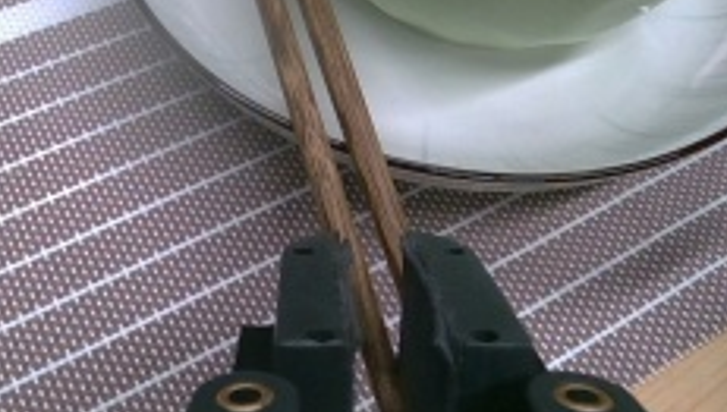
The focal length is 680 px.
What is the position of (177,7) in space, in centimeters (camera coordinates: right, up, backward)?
(-4.3, 4.6, -15.9)

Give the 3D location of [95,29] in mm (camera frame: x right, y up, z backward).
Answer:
(-72, 47, -180)

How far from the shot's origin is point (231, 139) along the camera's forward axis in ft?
0.55

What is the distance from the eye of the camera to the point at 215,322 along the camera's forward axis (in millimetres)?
144

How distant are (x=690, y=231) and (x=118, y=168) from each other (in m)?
0.14

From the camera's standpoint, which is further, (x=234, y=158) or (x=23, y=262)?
(x=234, y=158)

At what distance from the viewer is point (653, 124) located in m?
0.17

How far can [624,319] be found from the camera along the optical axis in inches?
6.25

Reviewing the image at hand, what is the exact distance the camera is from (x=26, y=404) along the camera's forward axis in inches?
5.10

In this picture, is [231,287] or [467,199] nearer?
[231,287]

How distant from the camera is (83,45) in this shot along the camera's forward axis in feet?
0.58

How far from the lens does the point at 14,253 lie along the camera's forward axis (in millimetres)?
145

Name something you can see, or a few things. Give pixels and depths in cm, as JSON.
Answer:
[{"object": "plate", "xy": [596, 111], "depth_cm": 17.6}, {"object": "chopsticks", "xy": [313, 136], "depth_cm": 11.6}]

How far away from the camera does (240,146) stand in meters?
0.17

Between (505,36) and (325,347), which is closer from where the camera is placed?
(325,347)

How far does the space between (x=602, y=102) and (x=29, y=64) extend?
5.73 inches

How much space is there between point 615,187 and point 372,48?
0.230 ft

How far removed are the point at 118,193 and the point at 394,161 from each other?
0.07m
